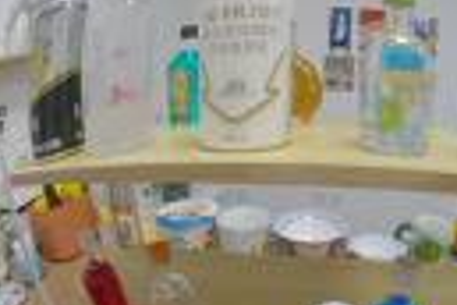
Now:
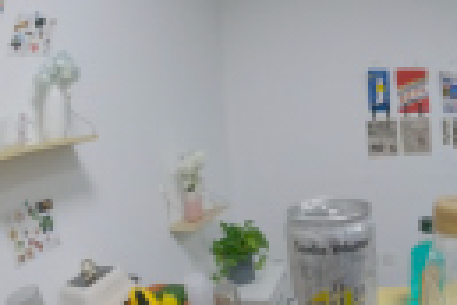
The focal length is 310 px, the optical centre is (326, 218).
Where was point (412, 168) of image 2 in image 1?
hidden
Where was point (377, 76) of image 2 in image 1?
[340, 13]
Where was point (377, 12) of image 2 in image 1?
out of view
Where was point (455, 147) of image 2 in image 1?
hidden
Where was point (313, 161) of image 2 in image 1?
hidden
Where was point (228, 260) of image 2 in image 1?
hidden
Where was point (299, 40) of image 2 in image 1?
out of view
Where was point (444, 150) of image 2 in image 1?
hidden
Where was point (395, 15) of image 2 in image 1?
out of view
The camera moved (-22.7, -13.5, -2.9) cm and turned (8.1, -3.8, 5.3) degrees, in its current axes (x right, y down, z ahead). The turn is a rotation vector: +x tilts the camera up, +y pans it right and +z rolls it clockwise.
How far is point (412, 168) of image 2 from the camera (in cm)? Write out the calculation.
Same point in image 1: hidden, so can't triangulate
Estimated depth ≈ 192.9 cm
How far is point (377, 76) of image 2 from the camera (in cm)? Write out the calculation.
Same point in image 1: (340, 13)
Lens distortion: too large to triangulate
Estimated depth ≈ 178.5 cm
